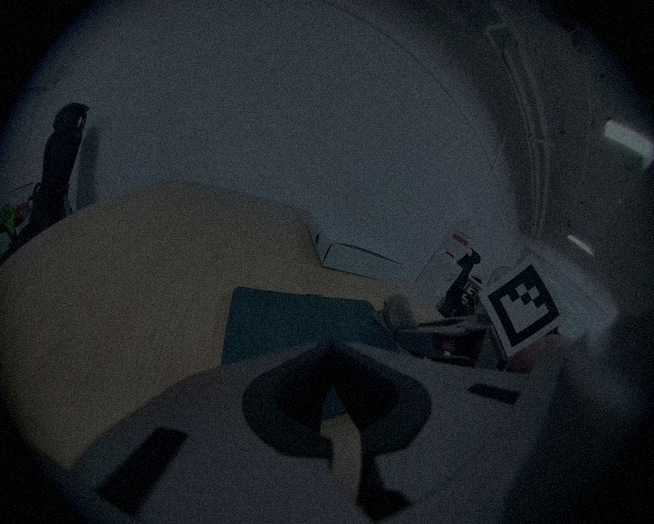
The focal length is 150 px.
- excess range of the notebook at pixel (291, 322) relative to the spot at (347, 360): 85 millimeters
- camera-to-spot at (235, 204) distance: 503 millimeters
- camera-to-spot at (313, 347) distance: 93 millimeters
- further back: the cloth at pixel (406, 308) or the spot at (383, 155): the spot at (383, 155)
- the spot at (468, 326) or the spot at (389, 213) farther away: the spot at (389, 213)
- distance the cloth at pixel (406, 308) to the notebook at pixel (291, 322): 157 millimeters
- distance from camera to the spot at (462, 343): 122 millimeters
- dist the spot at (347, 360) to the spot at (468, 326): 150 millimeters
